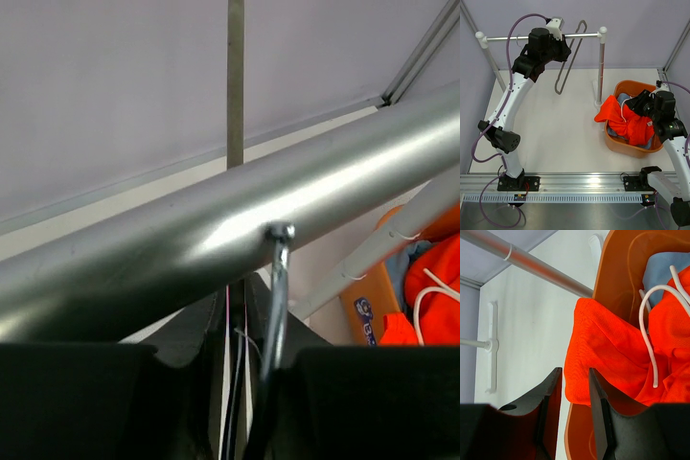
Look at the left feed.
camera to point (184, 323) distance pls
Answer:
~0.092m
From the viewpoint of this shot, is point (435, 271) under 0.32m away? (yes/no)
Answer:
No
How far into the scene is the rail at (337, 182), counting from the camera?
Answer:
~0.092m
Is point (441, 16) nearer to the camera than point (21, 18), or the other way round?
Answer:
Point (21, 18)
